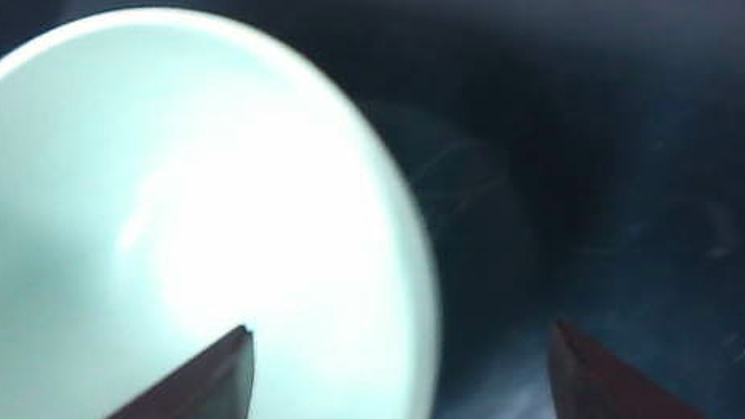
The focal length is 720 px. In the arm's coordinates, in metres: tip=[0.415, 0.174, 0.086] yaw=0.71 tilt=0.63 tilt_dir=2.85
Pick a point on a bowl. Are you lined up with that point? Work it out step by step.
Bowl: pixel (152, 183)
Spot straight below the gripper: (404, 347)
Offset right in the image ≈ -0.079 m
Offset up in the image ≈ 0.035 m
Image right, in the arm's axes = (cos(yaw), sin(yaw)) = (cos(0.71), sin(0.71)) = (0.758, 0.652)
Image up, in the arm's axes = (-sin(yaw), cos(yaw)) = (-0.652, 0.758)
Move = offset right · image right + offset up · image up = -0.079 · (0.758, 0.652) + 0.035 · (-0.652, 0.758) = (-0.083, -0.025) m
Target = tip + move = (0.415, 0.174) + (-0.083, -0.025) = (0.332, 0.149) m
Distance to move = √((-0.083)² + (-0.025)²) = 0.087 m
Lined up (within 0.02 m)? 0.087 ≥ 0.02, so no
